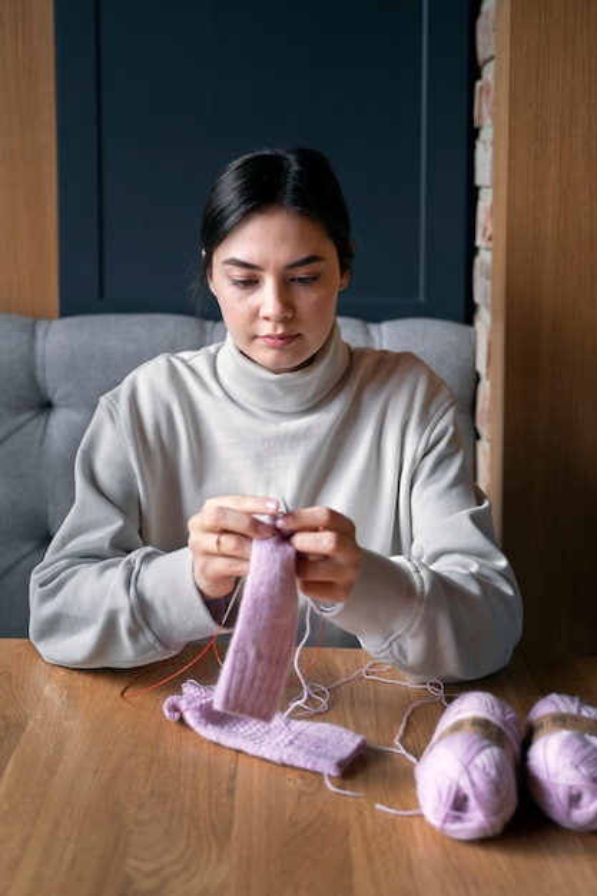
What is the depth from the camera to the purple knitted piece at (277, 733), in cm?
118.2
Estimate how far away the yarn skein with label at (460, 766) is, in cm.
100.6
